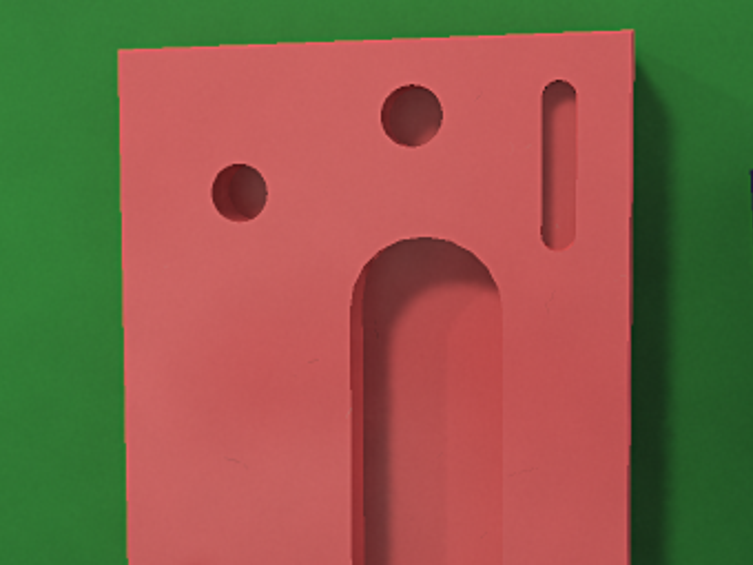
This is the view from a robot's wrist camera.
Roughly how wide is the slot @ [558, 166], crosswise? roughly 0.5 cm
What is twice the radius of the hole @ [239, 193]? roughly 1.0 cm
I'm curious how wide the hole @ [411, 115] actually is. roughly 1.0 cm
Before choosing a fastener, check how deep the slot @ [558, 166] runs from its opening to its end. roughly 0.4 cm
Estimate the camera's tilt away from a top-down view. roughly 13°
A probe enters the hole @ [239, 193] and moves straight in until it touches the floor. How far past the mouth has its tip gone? roughly 0.9 cm
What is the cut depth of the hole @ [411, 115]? roughly 0.9 cm
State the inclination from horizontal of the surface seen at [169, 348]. roughly 0°
